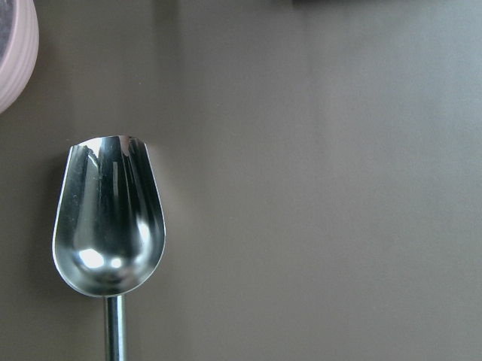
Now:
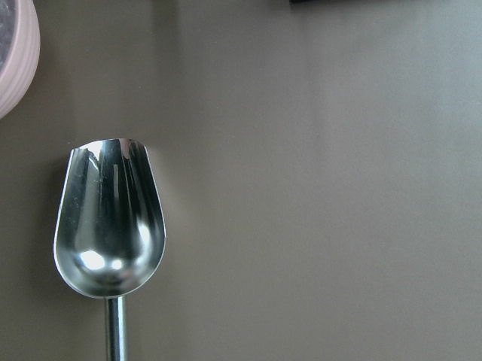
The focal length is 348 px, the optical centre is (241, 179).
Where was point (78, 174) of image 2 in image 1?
[77, 172]
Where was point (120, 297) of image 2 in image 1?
[119, 296]
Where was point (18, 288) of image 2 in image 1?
[16, 286]
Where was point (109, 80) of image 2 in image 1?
[109, 76]
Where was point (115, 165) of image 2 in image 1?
[115, 163]
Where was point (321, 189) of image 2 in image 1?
[323, 187]
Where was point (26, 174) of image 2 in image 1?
[25, 171]
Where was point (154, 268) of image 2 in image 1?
[153, 266]
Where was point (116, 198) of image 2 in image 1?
[115, 195]
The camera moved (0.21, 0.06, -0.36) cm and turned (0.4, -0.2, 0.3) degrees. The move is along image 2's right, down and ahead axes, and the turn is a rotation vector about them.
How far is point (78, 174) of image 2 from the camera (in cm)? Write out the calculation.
Match in image 1: (77, 172)
Lens distortion: small
Corrected for the turn = (77, 172) rotated by (-0.4, 0.2, -0.3) degrees = (78, 175)
Parallax in y = 175 - 174 = 1 px, too small to triangulate
Depth by eye ~ 32.7 cm
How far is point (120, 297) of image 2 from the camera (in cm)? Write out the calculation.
Match in image 1: (119, 296)
Lens distortion: small
Corrected for the turn = (119, 296) rotated by (-0.4, 0.2, -0.3) degrees = (121, 299)
Parallax in y = 299 - 297 = 2 px, too small to triangulate
Depth by eye ~ 31.2 cm
